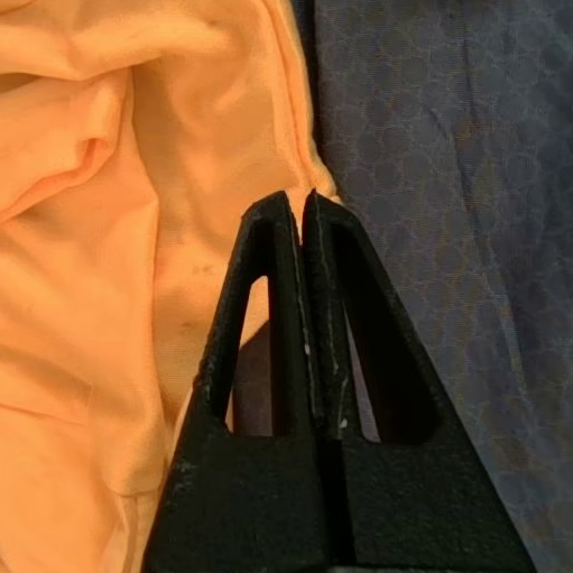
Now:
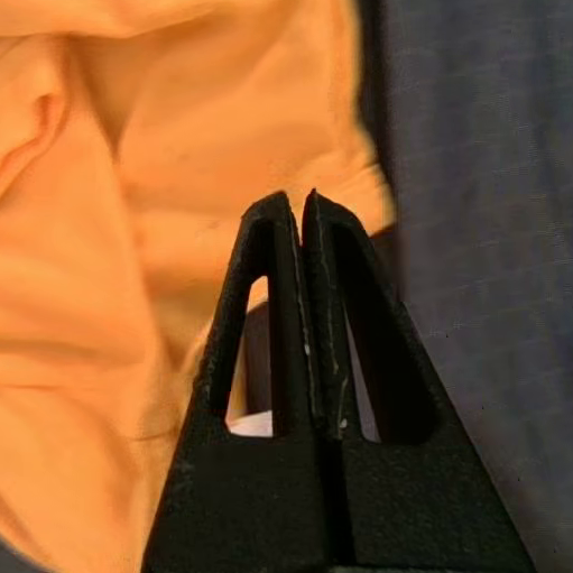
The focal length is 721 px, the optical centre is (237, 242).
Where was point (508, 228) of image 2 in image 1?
[435, 270]
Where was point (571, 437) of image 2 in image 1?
[497, 470]
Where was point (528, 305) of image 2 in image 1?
[455, 344]
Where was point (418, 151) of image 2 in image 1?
[351, 198]
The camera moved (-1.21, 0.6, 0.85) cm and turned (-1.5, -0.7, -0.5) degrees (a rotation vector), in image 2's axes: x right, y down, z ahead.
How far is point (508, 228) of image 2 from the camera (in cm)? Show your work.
In image 1: (435, 270)
Lens distortion: small
Corrected for the turn = (435, 270) rotated by (1.5, 0.7, 0.5) degrees = (444, 253)
Shift in x = 444 - 508 = -64 px
Pixels from centre = 444 - 237 = 207 px
Depth = (focal length * move right - pixels from centre * move ahead) / shift = (721 * (-1.21) - 207 * 0.85) / (-64) = (-872.41 - 175.95) / (-64) = -1048.36 / (-64) = 16.4 cm
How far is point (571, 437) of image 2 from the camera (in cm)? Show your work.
In image 1: (497, 470)
Lens distortion: small
Corrected for the turn = (497, 470) rotated by (1.5, 0.7, 0.5) degrees = (503, 453)
Shift in x = 503 - 571 = -68 px
Pixels from centre = 503 - 237 = 266 px
Depth = (focal length * move right - pixels from centre * move ahead) / shift = (721 * (-1.21) - 266 * 0.85) / (-68) = (-872.41 - 226.1) / (-68) = -1098.51 / (-68) = 16.2 cm
